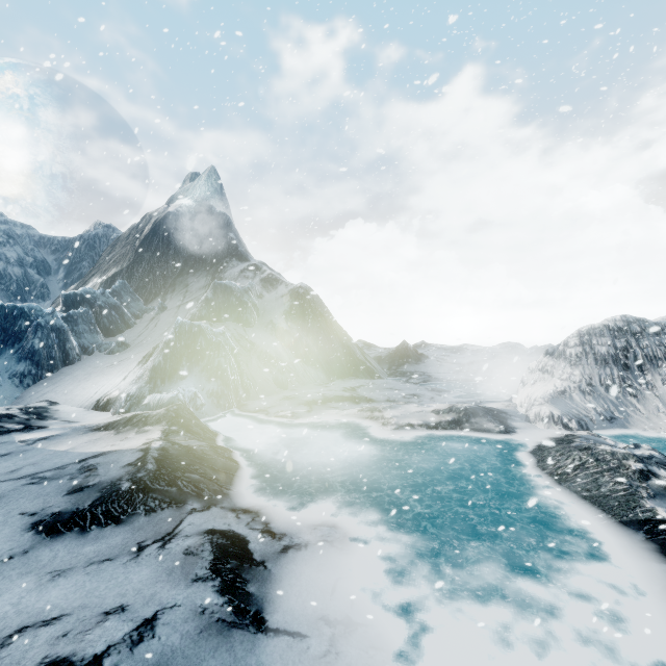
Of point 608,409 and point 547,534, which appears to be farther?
point 608,409

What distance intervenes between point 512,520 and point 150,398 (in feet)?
58.2

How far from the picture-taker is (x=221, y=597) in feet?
16.6

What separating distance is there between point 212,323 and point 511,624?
28.7 m

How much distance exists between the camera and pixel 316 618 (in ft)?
16.3

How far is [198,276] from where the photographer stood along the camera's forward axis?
42.7 metres

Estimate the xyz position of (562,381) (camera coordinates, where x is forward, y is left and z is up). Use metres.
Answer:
(17.45, -12.03, -2.54)

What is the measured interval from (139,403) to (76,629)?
666 inches

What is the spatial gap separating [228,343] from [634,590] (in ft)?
78.9

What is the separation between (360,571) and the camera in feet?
19.9

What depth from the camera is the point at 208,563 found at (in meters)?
5.75

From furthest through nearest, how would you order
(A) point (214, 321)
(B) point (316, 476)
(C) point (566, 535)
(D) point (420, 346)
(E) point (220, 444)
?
(D) point (420, 346)
(A) point (214, 321)
(E) point (220, 444)
(B) point (316, 476)
(C) point (566, 535)

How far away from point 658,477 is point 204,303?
3071 centimetres

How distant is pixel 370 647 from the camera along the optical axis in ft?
14.9

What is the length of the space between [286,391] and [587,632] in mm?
21898

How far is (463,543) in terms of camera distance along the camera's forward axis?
7.08 metres

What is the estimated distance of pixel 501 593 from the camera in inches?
223

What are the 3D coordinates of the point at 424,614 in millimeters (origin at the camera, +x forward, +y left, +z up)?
(5195, -1421, -4392)

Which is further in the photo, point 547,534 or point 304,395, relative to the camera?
point 304,395

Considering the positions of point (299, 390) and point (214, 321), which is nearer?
point (299, 390)

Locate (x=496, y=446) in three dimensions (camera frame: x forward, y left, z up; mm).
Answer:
(13141, -6468, -4497)

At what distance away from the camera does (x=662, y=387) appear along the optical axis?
52.0 feet

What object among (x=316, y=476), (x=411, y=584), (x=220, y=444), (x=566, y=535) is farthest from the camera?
(x=220, y=444)
